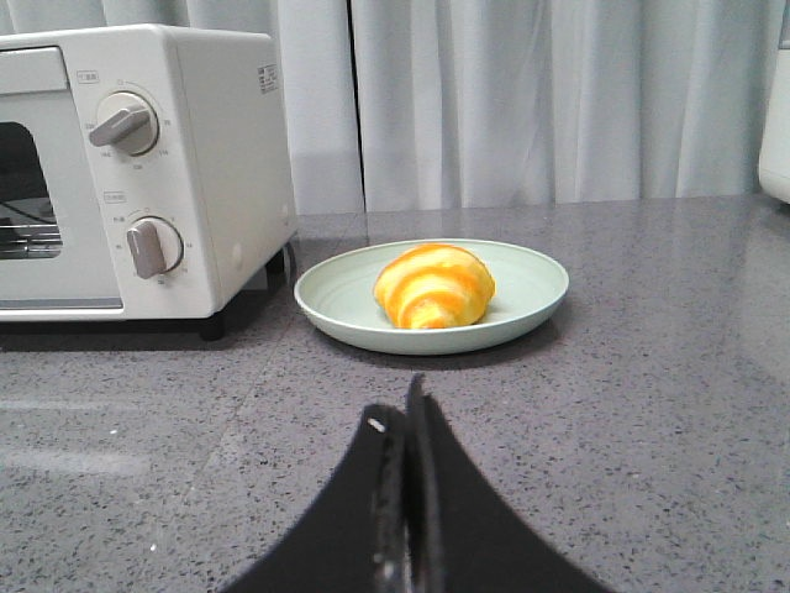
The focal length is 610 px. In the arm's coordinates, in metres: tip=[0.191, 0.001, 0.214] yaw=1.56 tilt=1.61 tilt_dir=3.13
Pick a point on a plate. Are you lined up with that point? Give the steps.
Plate: at (531, 290)
Spot straight below the gripper: below the picture
Gap right in the picture ~ 0.090 m
Gap up in the picture ~ 0.330 m
Picture right, in the arm's axes = (cos(yaw), sin(yaw)) = (cos(1.56), sin(1.56)) = (0.011, 1.000)
Picture up, in the arm's axes = (-sin(yaw), cos(yaw)) = (-1.000, 0.011)
Move = gap right * picture right + gap up * picture up = 0.090 * (0.011, 1.000) + 0.330 * (-1.000, 0.011) = (-0.329, 0.094) m
Target = tip + move = (0.191, 0.001) + (-0.329, 0.094) = (-0.138, 0.095) m
Distance to move = sqrt((-0.329)**2 + 0.094**2) = 0.342 m
Lined up (within 0.02 m)? 0.342 >= 0.02, so no
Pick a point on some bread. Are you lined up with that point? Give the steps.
Bread: at (433, 285)
Spot straight below the gripper: below the picture
Gap right in the picture ~ 0.016 m
Gap up in the picture ~ 0.268 m
Picture right, in the arm's axes = (cos(yaw), sin(yaw)) = (cos(1.56), sin(1.56)) = (0.011, 1.000)
Picture up, in the arm's axes = (-sin(yaw), cos(yaw)) = (-1.000, 0.011)
Move = gap right * picture right + gap up * picture up = 0.016 * (0.011, 1.000) + 0.268 * (-1.000, 0.011) = (-0.268, 0.019) m
Target = tip + move = (0.191, 0.001) + (-0.268, 0.019) = (-0.077, 0.020) m
Distance to move = sqrt((-0.268)**2 + 0.019**2) = 0.269 m
Lined up (within 0.02 m)? 0.269 >= 0.02, so no
